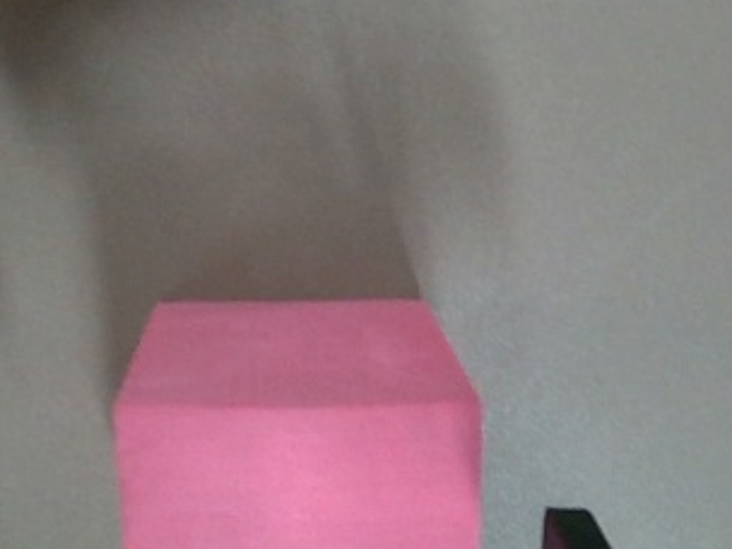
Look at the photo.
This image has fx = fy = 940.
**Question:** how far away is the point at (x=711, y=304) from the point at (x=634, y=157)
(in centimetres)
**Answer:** 3.9 centimetres

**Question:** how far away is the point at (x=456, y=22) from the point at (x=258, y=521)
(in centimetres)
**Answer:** 10.8 centimetres

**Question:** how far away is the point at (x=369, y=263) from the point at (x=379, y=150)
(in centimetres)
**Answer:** 2.5 centimetres

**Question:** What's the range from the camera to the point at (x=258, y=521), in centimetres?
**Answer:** 15.4 centimetres

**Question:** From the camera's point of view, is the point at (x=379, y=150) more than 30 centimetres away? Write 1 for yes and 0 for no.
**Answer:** 0

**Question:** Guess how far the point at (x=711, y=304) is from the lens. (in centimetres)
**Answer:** 21.7 centimetres

